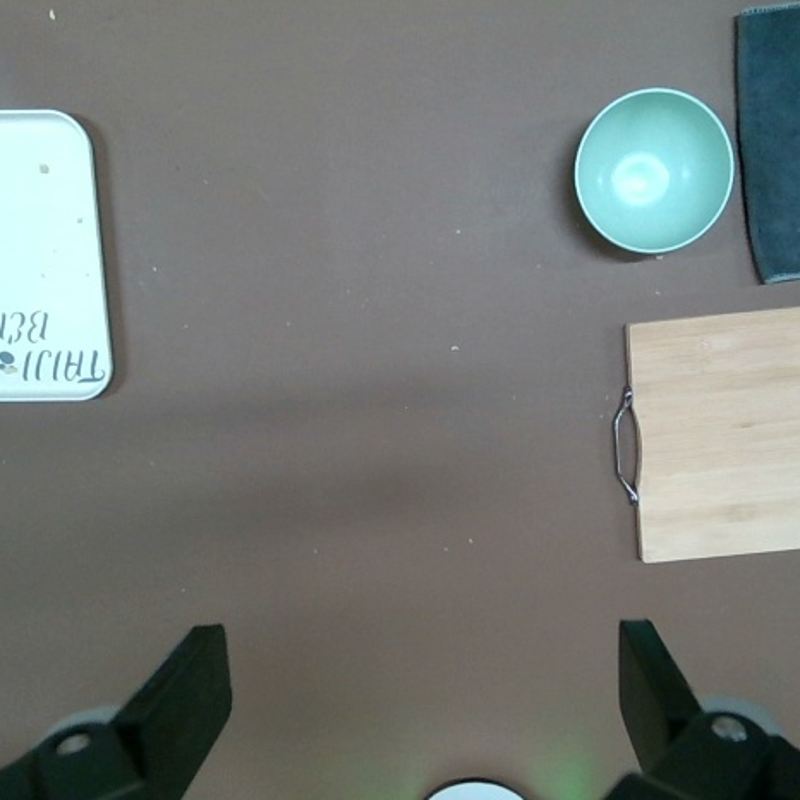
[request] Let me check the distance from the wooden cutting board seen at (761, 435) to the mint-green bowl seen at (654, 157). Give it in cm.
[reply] 28
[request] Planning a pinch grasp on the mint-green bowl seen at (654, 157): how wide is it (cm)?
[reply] 13
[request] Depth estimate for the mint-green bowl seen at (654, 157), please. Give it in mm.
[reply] 585
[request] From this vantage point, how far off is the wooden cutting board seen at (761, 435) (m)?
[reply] 0.63
